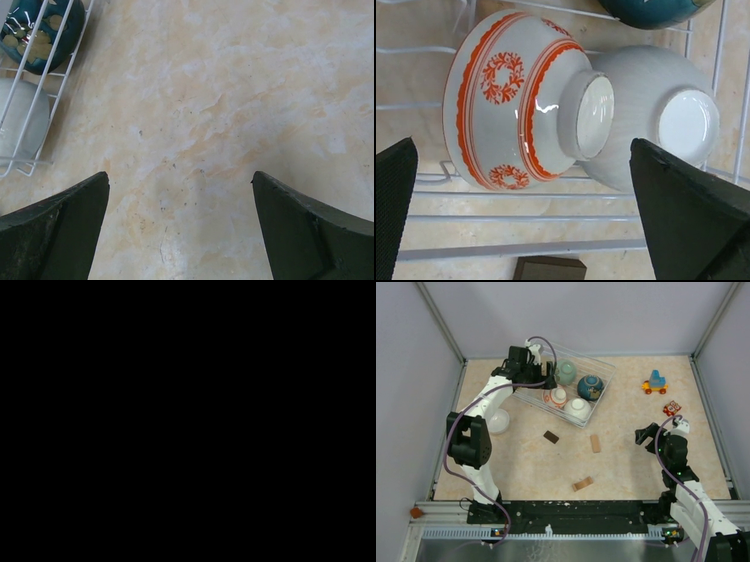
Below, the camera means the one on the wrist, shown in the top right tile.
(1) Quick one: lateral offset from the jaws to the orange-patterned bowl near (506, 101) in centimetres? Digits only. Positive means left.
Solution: 0.9
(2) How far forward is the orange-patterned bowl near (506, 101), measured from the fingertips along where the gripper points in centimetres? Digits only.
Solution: 3.4
